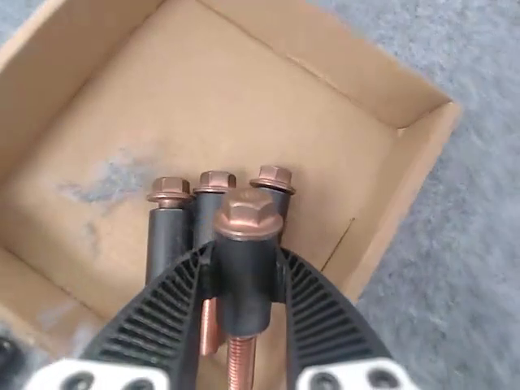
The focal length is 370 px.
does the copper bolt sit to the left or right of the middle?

Left.

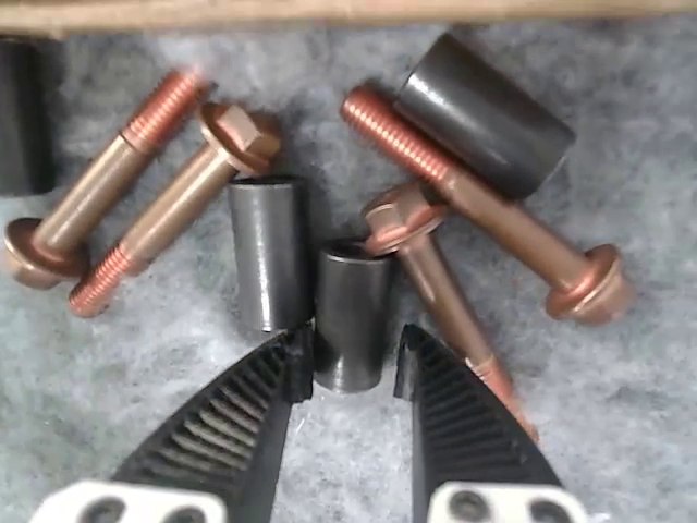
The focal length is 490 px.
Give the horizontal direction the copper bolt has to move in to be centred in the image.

Left.

